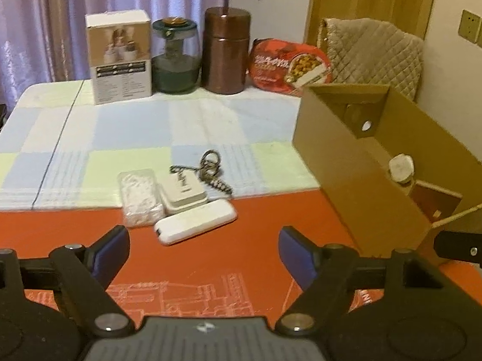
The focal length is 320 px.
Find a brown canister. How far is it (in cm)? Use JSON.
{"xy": [226, 26], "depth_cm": 65.1}
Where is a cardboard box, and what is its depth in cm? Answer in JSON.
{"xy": [342, 147], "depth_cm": 42.3}
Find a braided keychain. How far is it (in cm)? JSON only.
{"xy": [207, 172], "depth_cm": 50.0}
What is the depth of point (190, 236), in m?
0.41
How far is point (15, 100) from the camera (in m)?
1.53
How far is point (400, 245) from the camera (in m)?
0.31
